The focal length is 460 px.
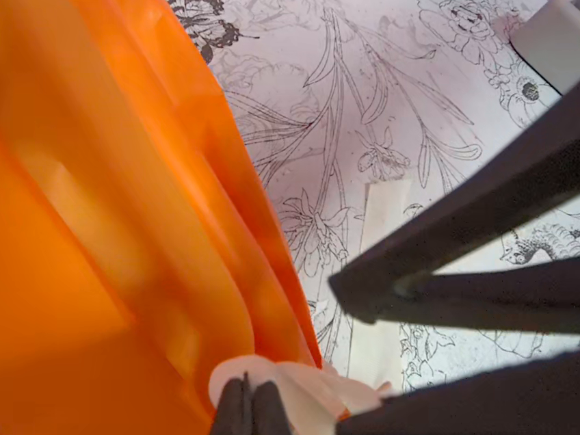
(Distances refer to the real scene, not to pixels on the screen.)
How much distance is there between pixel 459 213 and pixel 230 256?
0.062 m

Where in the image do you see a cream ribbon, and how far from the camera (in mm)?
(302, 384), 112 mm

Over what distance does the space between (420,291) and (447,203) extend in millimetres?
24

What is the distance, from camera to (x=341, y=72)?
32.2 centimetres

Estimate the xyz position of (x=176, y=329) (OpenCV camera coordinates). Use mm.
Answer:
(-33, 29, 133)

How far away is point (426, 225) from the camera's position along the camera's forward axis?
0.297 ft

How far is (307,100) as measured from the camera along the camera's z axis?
298 mm

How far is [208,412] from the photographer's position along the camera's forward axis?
0.137m

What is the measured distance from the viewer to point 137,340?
0.129 meters

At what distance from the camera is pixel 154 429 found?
0.134m

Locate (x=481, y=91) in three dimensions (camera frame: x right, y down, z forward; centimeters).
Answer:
(14.9, -9.6, 37.0)

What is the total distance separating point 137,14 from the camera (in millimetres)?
157

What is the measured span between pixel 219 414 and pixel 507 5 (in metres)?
0.494

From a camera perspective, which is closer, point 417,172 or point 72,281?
point 72,281

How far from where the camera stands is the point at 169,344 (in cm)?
13.4

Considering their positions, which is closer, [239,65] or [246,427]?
[246,427]

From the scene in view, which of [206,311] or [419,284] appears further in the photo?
[206,311]

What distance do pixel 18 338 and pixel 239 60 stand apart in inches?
8.40
